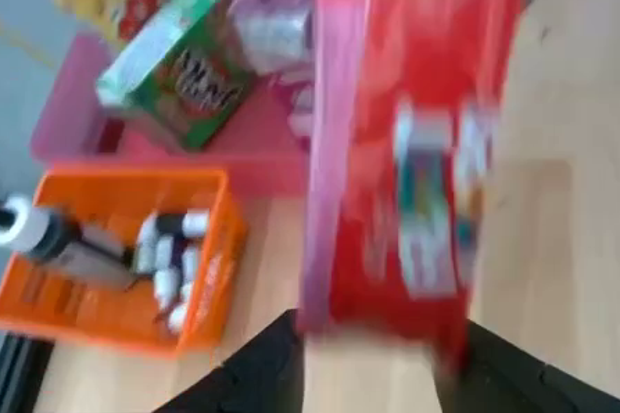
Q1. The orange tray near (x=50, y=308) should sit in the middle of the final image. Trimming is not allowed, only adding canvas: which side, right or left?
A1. Left.

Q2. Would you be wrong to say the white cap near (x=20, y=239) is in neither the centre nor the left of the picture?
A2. Yes.

